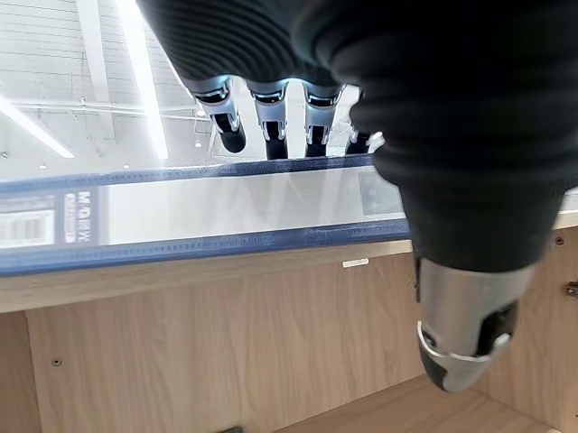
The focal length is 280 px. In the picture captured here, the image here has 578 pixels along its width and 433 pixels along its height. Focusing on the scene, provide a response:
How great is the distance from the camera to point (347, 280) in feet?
1.668

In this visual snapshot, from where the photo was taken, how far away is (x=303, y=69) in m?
0.089

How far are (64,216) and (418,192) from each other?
0.118 metres

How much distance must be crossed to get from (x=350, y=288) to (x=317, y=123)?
0.416 meters

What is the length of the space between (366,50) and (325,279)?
1.491 feet

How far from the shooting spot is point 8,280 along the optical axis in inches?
4.31

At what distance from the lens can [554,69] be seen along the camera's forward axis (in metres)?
0.043

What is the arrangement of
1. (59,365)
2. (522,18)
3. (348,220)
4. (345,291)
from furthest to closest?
1. (345,291)
2. (59,365)
3. (348,220)
4. (522,18)

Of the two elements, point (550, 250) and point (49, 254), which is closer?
point (49, 254)

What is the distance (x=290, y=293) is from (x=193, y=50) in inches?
16.71

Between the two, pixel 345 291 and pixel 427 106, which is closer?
pixel 427 106

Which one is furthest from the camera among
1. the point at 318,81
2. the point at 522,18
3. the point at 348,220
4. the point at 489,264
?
the point at 348,220

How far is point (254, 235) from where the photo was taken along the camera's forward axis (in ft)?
0.396

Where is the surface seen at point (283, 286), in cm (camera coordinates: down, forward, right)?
(8.9, 47.0, -2.0)

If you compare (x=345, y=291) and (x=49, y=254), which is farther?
(x=345, y=291)

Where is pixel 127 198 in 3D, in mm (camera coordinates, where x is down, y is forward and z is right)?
(-13, 108, -64)

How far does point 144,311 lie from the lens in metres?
0.410

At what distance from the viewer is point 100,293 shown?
13.0cm

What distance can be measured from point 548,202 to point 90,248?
0.433 ft

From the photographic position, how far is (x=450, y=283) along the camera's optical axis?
68mm

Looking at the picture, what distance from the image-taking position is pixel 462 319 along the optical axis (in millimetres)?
71

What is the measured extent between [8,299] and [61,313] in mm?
323

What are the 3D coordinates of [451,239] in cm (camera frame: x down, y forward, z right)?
(0.1, 6.3, 3.4)
